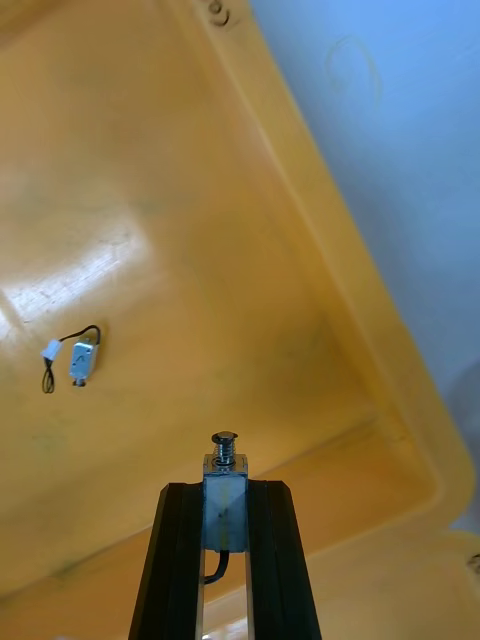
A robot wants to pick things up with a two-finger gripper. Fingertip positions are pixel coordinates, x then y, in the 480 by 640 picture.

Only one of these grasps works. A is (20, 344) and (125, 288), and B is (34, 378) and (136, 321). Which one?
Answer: B

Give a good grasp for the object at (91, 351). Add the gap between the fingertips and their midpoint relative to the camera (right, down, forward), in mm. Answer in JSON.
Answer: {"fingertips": [[57, 352], [115, 368]], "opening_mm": 33, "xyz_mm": [-81, 28, 220]}

